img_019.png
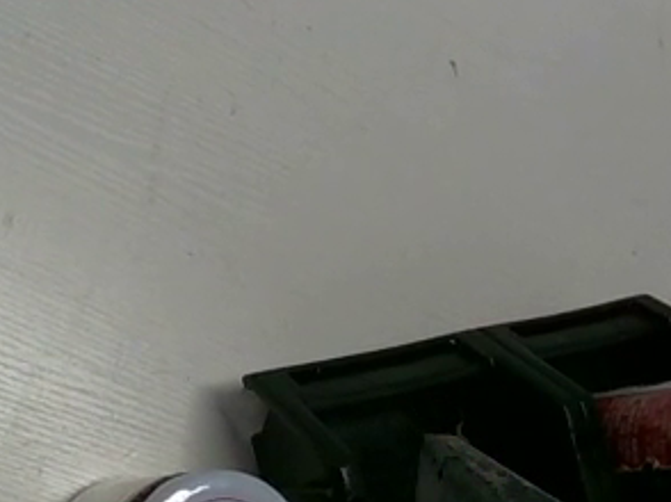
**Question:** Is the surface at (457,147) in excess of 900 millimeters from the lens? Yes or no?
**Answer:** No

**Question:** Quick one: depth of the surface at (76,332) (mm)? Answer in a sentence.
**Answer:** The camera is separated from the surface at (76,332) by 347 millimeters.

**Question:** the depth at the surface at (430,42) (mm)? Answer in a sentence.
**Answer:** In camera coordinates, the surface at (430,42) has a depth of 496 millimeters.

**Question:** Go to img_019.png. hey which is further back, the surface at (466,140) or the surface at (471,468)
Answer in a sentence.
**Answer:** Comparing how far the surface at (466,140) and the surface at (471,468) are from the camera, the farther is the surface at (466,140).

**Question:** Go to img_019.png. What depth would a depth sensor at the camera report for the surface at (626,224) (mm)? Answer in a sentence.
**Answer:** The surface at (626,224) lies at roughly 545 millimeters from the camera.

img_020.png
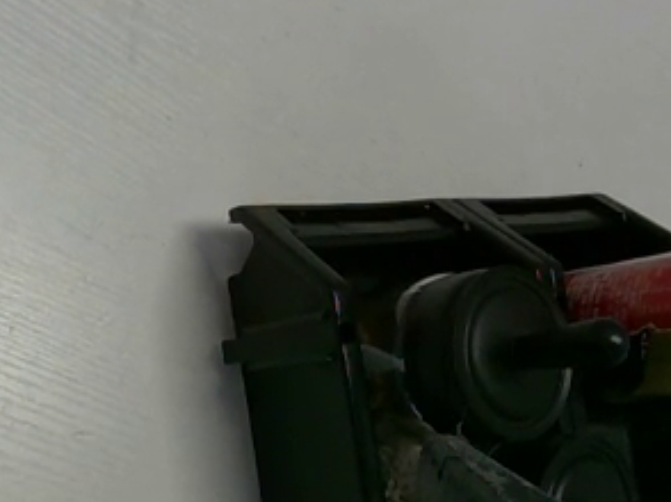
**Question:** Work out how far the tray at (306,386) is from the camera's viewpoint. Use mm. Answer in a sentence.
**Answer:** Along the camera's viewing axis, the tray at (306,386) is 331 millimeters out.

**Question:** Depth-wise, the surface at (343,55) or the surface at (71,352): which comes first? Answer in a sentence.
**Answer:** Between the surface at (343,55) and the surface at (71,352), the one that comes first in depth is the surface at (71,352).

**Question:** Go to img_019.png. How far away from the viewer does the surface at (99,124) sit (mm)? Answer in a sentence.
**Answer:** The range from the camera to the surface at (99,124) is 377 millimeters.

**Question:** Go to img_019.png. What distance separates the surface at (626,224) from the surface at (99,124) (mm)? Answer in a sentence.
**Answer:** From the surface at (626,224) to the surface at (99,124) it is 315 millimeters.

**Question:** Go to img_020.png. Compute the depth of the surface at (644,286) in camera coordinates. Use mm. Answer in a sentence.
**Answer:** The z-distance from the camera to the surface at (644,286) is 388 millimeters.

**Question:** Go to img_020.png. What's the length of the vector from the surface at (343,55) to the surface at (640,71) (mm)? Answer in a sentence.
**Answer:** The surface at (343,55) and the surface at (640,71) sit about 253 millimeters from each other.

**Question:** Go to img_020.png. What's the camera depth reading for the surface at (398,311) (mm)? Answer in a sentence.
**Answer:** From the look of it, the surface at (398,311) is 331 millimeters from the camera.

